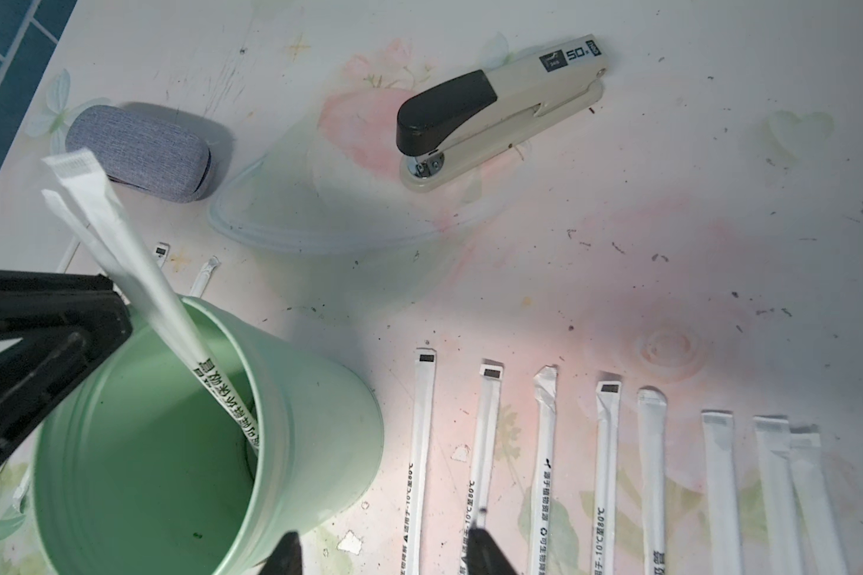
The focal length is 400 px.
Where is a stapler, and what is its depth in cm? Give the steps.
Location: (484, 111)
Opposite edges: (402, 153), (601, 50)
Apparent span = sqrt((601 - 402)^2 + (153 - 50)^2) = 224 px
Real span ≈ 14.7 cm
Depth = focal length * real span / apparent span = 400 * 14.7 / 224 = 26.2 cm
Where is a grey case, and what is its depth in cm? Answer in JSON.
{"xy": [150, 155], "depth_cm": 35.1}
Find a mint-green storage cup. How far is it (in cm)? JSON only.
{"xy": [134, 474], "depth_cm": 19.5}
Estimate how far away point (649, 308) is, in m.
0.26
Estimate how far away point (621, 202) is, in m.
0.28
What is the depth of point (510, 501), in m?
0.25
